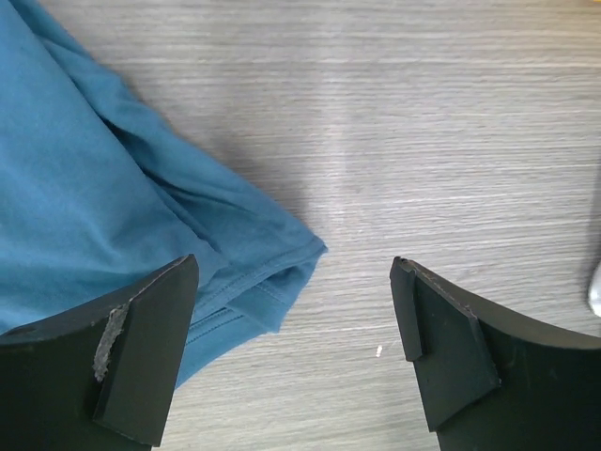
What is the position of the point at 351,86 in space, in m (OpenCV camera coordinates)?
(0.029, -0.081, 0.216)

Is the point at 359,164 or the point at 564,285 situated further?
the point at 564,285

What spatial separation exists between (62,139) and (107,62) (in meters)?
0.050

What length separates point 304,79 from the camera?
210mm

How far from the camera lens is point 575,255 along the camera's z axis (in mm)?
267

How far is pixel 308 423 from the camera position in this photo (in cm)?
25.8

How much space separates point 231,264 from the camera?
0.206 metres

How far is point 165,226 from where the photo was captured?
0.615 feet

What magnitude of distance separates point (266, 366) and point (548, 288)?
213 millimetres

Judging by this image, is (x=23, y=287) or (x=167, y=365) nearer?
(x=167, y=365)

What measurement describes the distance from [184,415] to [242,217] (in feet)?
0.467

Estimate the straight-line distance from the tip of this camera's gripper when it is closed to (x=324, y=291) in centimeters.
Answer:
9.5

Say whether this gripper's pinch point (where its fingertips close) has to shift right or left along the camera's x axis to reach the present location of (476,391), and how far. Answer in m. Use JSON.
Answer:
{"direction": "right", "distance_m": 0.043}

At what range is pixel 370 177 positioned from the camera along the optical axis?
0.229 m

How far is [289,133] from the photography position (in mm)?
215

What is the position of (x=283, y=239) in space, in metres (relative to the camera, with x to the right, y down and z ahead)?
(-0.011, 0.008, 0.207)

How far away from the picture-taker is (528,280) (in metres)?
0.264

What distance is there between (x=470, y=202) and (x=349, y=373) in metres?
0.143

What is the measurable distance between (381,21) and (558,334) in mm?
196

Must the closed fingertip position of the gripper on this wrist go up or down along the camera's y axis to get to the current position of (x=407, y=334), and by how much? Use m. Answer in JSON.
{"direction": "down", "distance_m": 0.024}

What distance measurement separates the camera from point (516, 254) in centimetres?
25.8

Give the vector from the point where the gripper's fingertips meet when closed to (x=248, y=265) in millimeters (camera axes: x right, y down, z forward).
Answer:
(-28, 5, 59)

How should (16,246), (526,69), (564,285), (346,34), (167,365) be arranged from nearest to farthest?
(167,365) < (16,246) < (346,34) < (526,69) < (564,285)

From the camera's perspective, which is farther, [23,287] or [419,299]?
[23,287]

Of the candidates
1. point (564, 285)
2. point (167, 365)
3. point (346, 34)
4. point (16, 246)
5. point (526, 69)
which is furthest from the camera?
point (564, 285)

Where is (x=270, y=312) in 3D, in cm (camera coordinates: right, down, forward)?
(-1.9, 5.2, 22.1)
